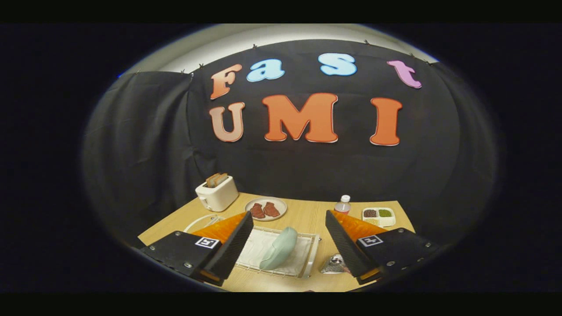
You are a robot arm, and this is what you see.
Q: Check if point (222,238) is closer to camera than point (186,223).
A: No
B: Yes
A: B
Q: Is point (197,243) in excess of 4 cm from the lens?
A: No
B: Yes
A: B
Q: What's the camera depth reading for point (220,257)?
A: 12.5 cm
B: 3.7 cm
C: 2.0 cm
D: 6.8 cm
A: D
